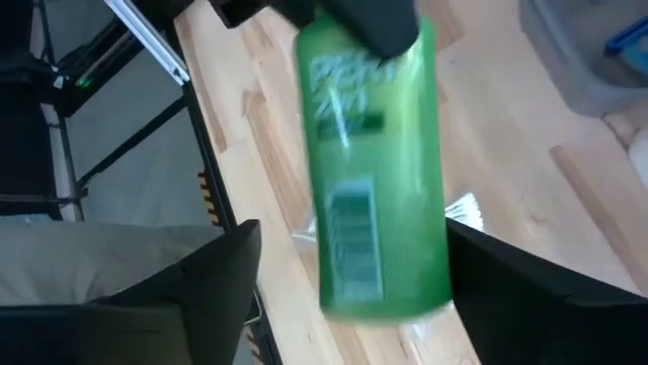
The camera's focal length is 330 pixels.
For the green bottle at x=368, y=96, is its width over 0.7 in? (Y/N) Y
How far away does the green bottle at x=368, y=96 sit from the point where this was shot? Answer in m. Roughly 0.082 m.
